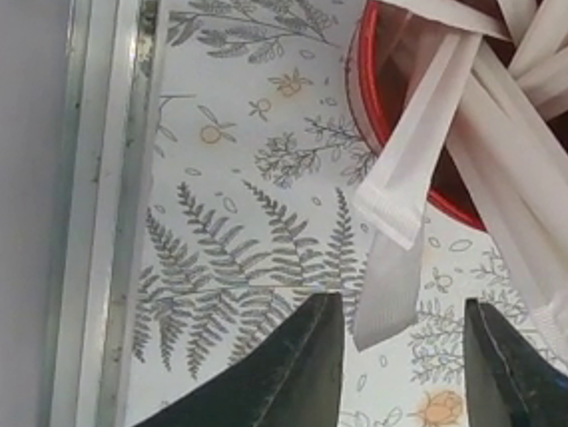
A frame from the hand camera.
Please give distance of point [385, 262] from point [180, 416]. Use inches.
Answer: Roughly 3.0 in.
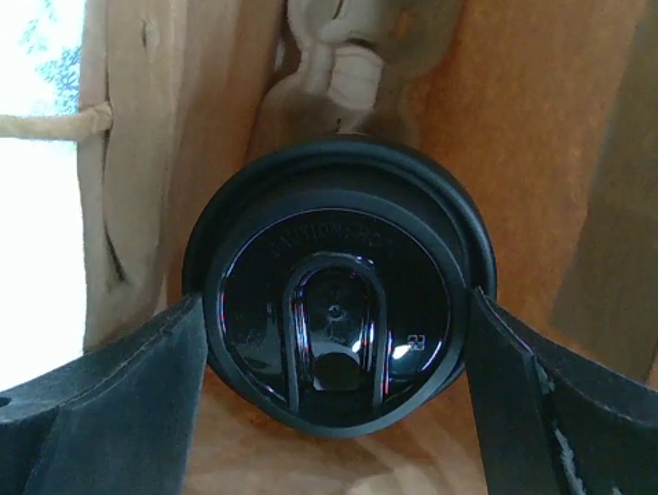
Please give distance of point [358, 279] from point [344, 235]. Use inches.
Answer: Roughly 0.5 in.
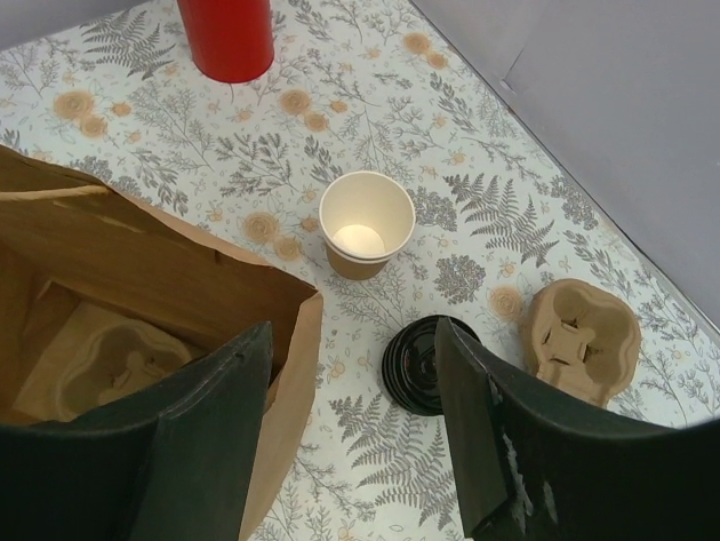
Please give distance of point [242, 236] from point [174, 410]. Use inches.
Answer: Roughly 17.2 in.
